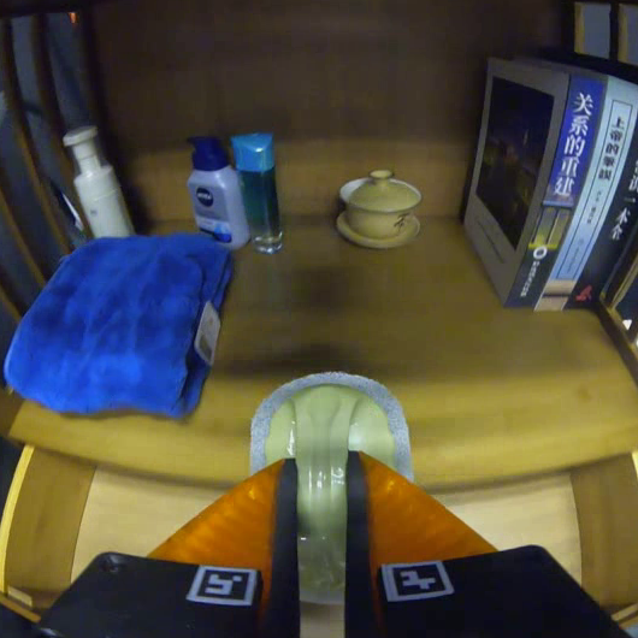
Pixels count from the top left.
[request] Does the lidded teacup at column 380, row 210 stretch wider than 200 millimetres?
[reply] Nope.
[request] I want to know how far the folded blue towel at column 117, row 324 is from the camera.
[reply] 26.6 centimetres.
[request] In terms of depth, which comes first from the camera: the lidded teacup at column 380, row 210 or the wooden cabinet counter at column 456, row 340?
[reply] The wooden cabinet counter.
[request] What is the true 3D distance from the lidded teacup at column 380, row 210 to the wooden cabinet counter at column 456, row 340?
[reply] 16.0 centimetres.
